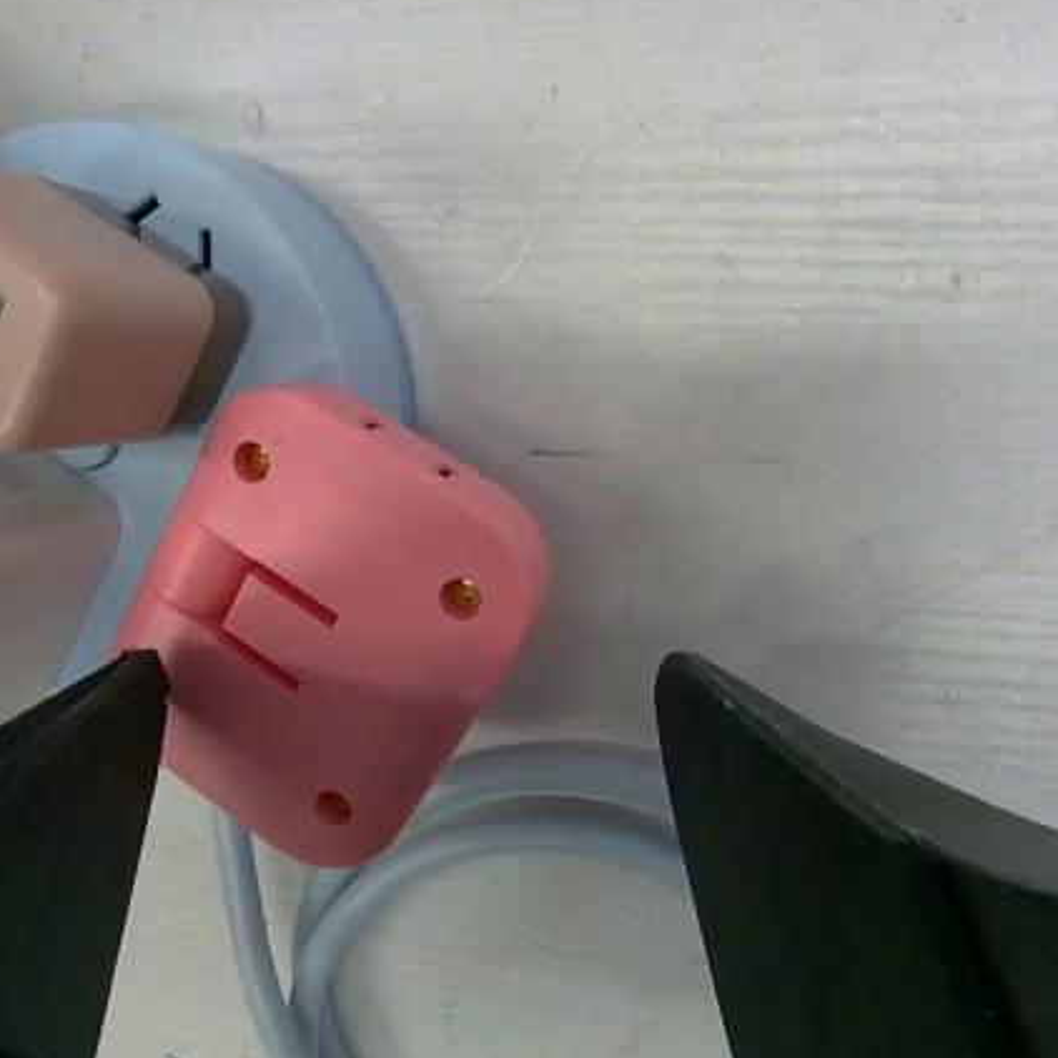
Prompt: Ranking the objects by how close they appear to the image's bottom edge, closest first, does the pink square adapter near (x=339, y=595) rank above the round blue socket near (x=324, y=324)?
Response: yes

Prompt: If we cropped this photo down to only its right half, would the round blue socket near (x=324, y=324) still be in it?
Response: no

